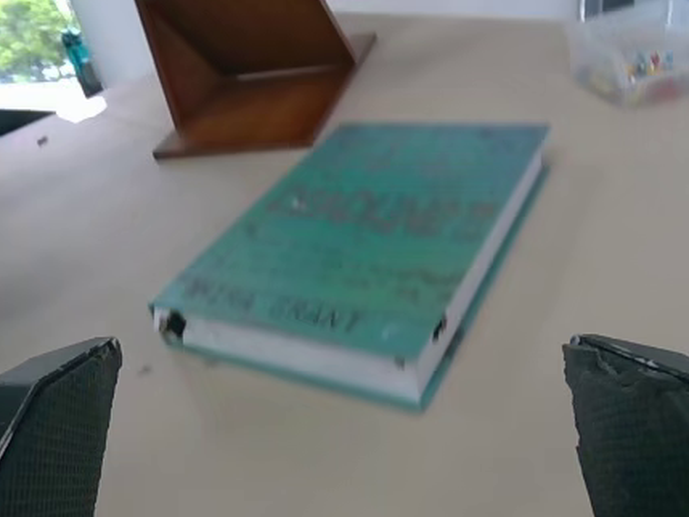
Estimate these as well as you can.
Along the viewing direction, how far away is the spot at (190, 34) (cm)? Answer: Around 63.9 cm.
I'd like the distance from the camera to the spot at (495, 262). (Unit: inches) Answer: 14.6 in, roughly.
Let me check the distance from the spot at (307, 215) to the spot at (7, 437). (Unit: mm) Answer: They're about 340 mm apart.
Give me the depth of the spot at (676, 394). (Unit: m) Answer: 0.076 m, roughly.
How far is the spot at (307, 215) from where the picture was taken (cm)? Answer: Estimated at 39.9 cm.
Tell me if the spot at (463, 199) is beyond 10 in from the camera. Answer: Yes
